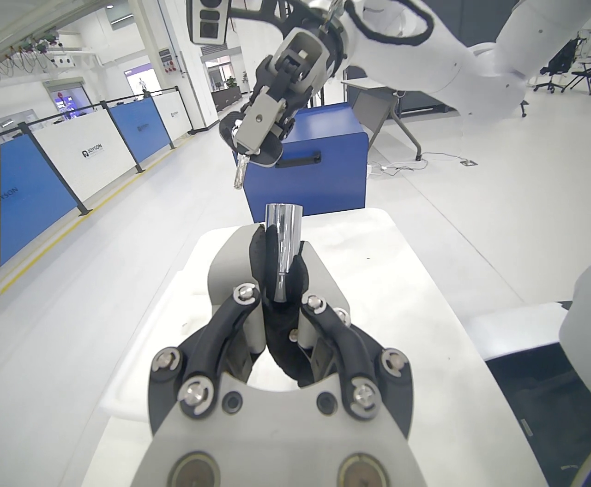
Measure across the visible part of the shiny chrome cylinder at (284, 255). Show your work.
Physical span ≈ 5.1 cm
Endpoints: (284, 203), (284, 301)
Apparent span = 301 - 203 = 98 px
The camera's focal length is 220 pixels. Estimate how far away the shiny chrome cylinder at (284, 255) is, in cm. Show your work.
Depth = focal length × physical span / apparent span = 220 × 5.1 / 98 = 11.4 cm
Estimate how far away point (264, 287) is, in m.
0.110
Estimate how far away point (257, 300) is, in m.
0.087
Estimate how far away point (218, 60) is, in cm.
582.1
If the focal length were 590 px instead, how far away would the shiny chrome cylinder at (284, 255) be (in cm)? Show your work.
Depth = focal length × physical span / apparent span = 590 × 5.1 / 98 = 30.7 cm
